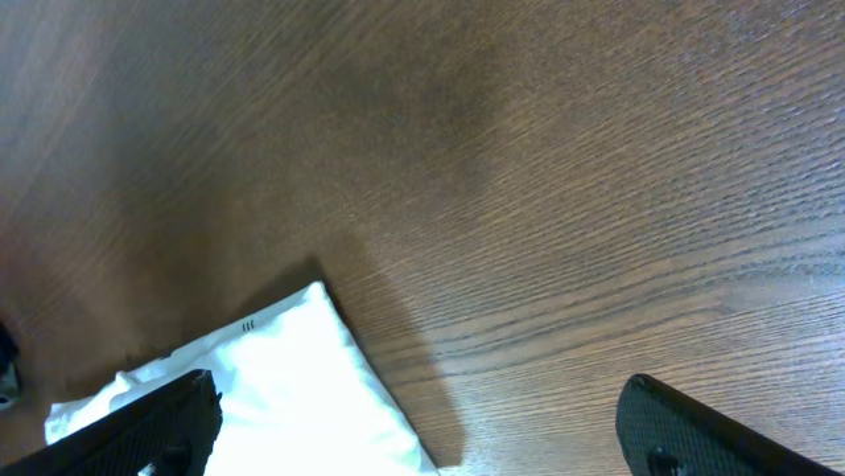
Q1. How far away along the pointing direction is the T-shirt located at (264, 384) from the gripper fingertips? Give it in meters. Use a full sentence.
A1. The axial distance from the jaws to the T-shirt located at (264, 384) is 0.144 m.

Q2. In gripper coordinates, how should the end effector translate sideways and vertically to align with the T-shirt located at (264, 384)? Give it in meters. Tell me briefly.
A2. It's 0.103 m to the left and 0.135 m down.

